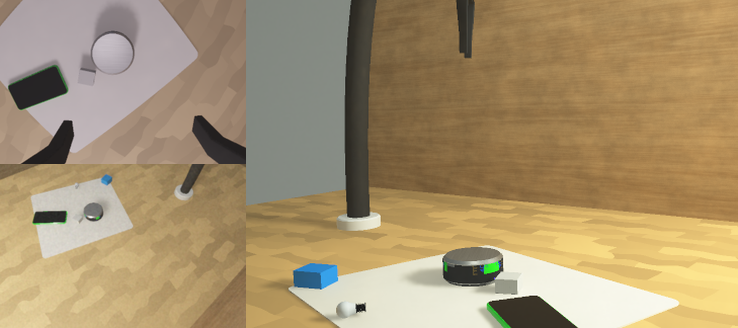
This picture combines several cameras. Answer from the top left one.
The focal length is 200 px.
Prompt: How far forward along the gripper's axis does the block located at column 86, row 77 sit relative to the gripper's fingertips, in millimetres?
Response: 290 millimetres

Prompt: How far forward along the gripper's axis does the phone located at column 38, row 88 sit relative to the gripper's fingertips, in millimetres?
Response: 301 millimetres

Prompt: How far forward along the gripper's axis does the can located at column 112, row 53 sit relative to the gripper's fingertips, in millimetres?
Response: 276 millimetres

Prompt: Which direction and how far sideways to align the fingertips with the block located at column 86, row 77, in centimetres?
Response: left by 7 centimetres

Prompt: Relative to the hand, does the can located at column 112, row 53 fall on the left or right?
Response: left

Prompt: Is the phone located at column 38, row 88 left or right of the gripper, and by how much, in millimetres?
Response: left by 180 millimetres

